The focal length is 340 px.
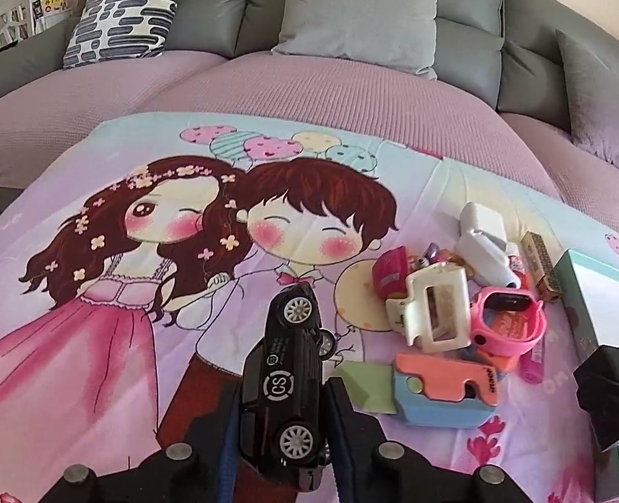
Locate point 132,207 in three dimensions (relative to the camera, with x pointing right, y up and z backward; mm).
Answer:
(-151, 42, -265)

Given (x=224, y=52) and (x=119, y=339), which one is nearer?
(x=119, y=339)

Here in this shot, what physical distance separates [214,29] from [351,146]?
80.8cm

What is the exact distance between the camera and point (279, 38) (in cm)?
74.3

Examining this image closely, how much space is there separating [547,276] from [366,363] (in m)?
0.209

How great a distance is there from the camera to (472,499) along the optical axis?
54 mm

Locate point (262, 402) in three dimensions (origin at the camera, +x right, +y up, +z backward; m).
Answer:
(-0.013, -0.044, -0.092)

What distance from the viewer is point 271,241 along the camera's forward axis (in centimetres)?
25.9

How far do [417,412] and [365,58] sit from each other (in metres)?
0.797

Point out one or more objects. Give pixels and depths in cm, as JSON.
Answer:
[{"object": "black toy car", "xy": [290, 391], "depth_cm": 9.3}, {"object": "blanket", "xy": [32, 363], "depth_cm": 15.4}]

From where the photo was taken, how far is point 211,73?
61.7 centimetres

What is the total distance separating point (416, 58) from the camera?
2.373ft

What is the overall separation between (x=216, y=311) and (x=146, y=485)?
15.9 cm

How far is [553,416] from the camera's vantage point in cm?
17.7

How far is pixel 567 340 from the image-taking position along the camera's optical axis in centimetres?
22.8

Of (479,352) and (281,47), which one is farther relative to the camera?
(281,47)

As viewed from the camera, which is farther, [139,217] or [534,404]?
[139,217]

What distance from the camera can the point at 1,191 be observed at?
616 millimetres
